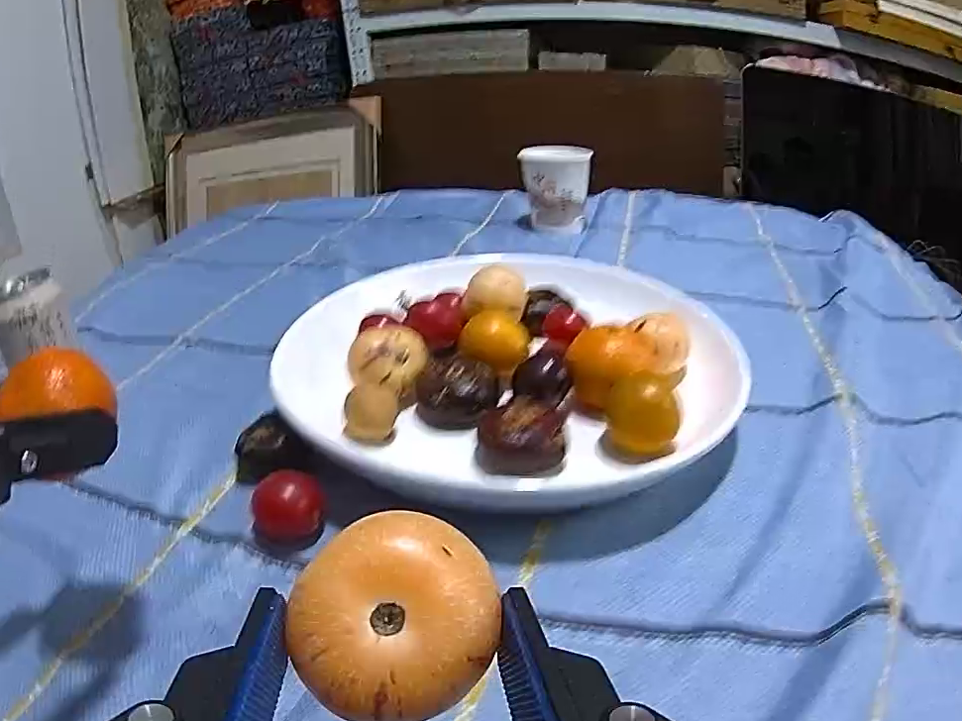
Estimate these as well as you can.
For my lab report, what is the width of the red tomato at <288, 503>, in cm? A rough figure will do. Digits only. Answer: 3
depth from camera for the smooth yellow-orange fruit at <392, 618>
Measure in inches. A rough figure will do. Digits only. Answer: 4
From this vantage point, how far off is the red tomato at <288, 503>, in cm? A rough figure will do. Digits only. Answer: 25
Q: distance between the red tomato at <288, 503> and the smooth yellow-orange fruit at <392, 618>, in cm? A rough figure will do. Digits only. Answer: 15
